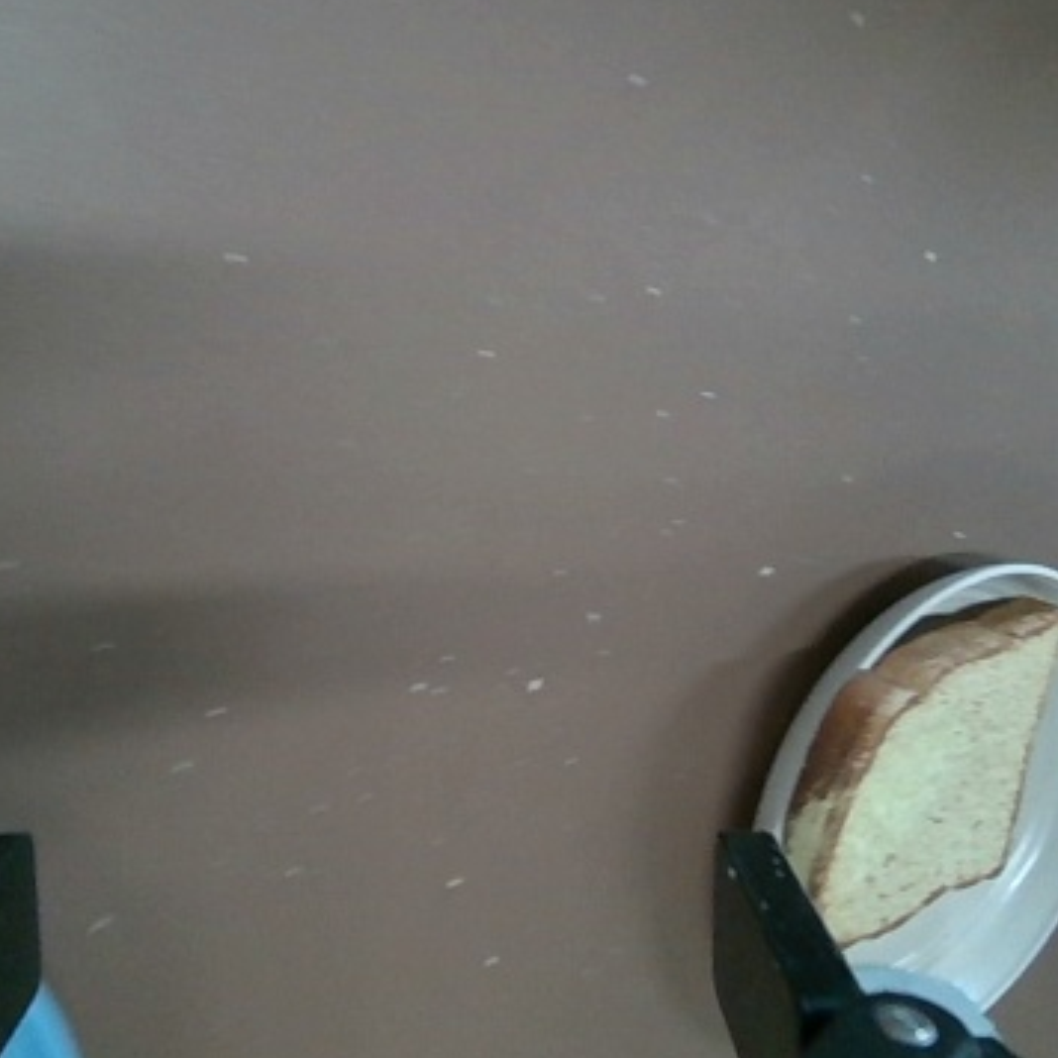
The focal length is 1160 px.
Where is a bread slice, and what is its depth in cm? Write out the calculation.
Position in the image: (907, 794)
Opposite edges: (872, 935), (951, 624)
Span in pixels = √((951 - 872)² + (935 - 624)²) = 321 px
True span ≈ 11.7 cm
Distance from the camera = focal length · true span / span in pixels = 1160 · 11.7 / 321 = 42.3 cm
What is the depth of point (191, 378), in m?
0.274
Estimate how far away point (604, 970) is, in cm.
38.4
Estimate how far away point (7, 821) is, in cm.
27.3
